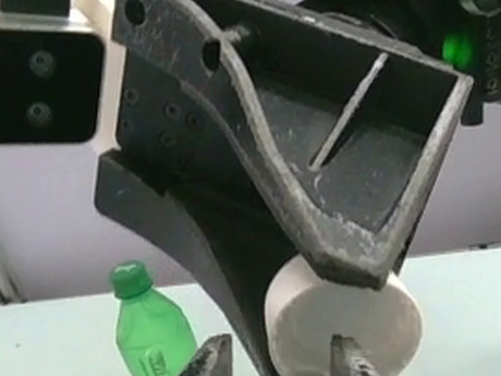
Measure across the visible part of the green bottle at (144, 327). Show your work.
True span ≈ 5.8 cm
Edges: (117, 341), (181, 309)
Span in the image = √((181 − 117)² + (341 − 309)²) = 72 px
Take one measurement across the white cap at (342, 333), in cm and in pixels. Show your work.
True span ≈ 3.4 cm
Edges: (265, 318), (417, 348)
Span in the image = √((417 − 265)² + (348 − 318)²) = 155 px
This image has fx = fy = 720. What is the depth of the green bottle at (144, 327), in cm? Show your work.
Distance = focal length × true span / span in the image = 720 × 5.8 / 72 = 58.0 cm
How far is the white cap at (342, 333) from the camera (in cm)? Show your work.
Distance = focal length × true span / span in the image = 720 × 3.4 / 155 = 15.8 cm
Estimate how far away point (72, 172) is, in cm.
90.5
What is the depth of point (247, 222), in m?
0.21
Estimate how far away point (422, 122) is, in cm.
18.8
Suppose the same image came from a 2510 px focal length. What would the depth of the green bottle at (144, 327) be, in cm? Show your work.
Distance = focal length × true span / span in the image = 2510 × 5.8 / 72 = 202.2 cm
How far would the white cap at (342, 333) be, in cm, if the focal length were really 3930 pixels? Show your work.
Distance = focal length × true span / span in the image = 3930 × 3.4 / 155 = 86.2 cm
